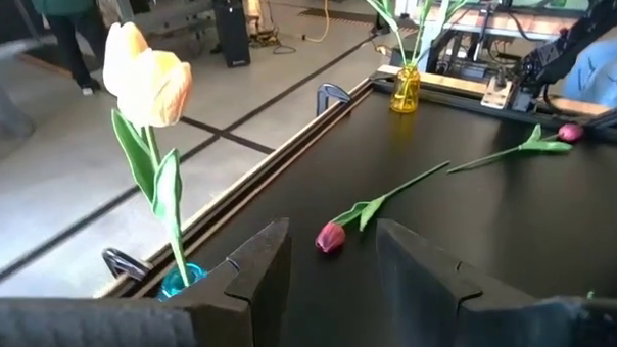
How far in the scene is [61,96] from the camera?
2973 millimetres

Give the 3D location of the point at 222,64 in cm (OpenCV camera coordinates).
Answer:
(-90.4, -113.8, 346.8)

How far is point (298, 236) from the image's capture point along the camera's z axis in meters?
0.507

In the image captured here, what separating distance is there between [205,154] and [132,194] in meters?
0.509

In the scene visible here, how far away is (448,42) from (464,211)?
2.236 m

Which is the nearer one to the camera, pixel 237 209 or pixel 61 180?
pixel 237 209

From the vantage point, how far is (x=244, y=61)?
347.4 cm

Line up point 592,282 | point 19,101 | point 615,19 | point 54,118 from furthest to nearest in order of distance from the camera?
1. point 19,101
2. point 54,118
3. point 615,19
4. point 592,282

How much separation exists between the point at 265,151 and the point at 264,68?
149.3 cm

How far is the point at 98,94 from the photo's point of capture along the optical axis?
2993 mm

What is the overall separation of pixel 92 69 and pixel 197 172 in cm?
238.0

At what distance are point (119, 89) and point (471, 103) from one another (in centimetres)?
79.5

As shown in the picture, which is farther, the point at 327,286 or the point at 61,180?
the point at 61,180

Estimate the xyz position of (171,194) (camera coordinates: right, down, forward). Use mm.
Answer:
(-103, 16, 247)

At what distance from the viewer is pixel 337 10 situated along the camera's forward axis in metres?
5.048

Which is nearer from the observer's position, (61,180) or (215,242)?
(215,242)

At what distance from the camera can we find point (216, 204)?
543 millimetres

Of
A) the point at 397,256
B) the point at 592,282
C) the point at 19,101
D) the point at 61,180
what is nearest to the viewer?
the point at 397,256

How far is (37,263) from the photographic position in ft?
4.991

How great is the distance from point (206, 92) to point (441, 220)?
2799 millimetres

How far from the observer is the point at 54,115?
2.693 meters

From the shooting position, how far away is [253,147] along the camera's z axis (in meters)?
2.233

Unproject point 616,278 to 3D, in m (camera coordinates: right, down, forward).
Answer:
(0.405, 0.138, 0.431)
